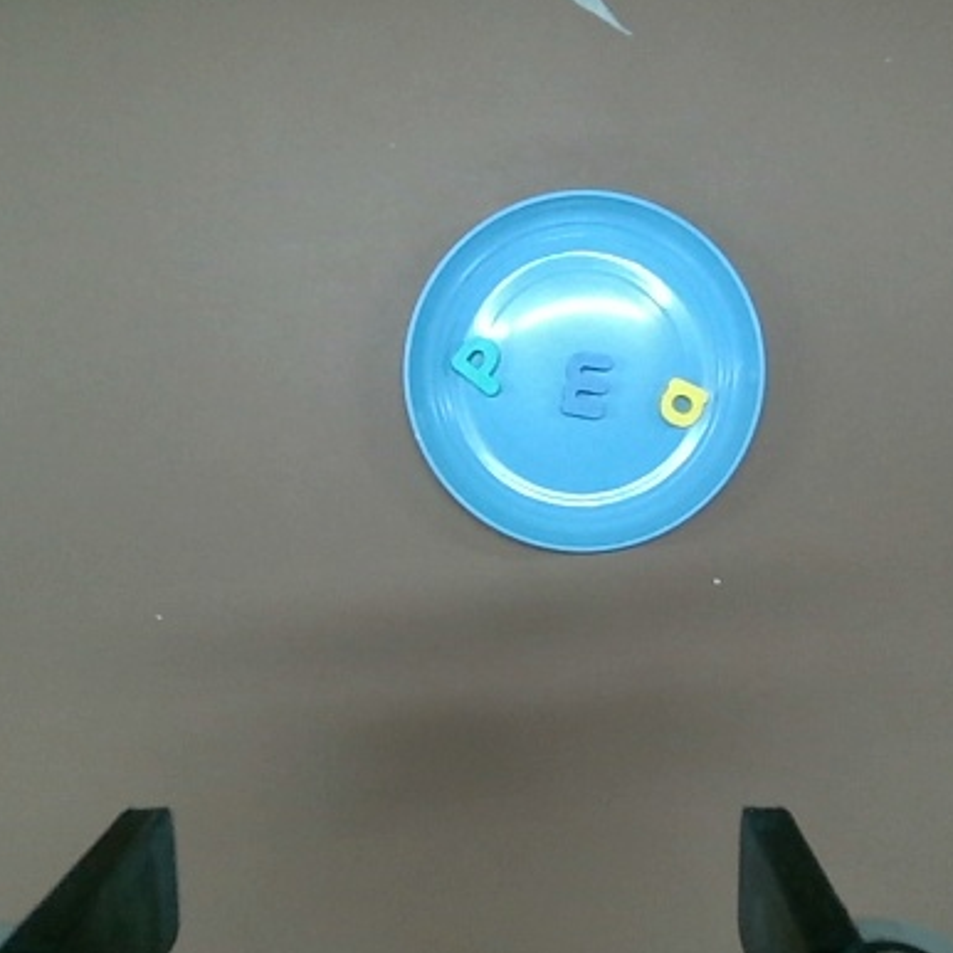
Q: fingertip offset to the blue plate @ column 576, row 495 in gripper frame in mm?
41 mm right, then 13 mm up, then 385 mm forward
